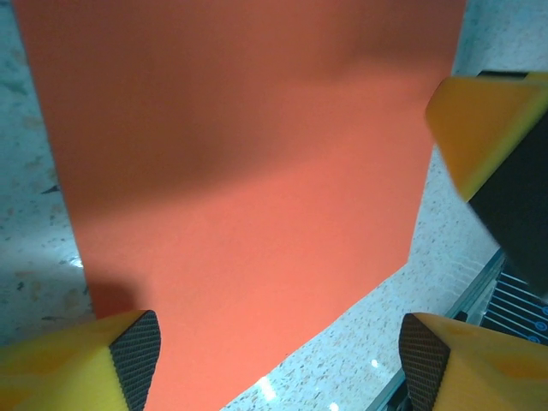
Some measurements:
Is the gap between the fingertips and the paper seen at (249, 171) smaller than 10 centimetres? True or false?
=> true
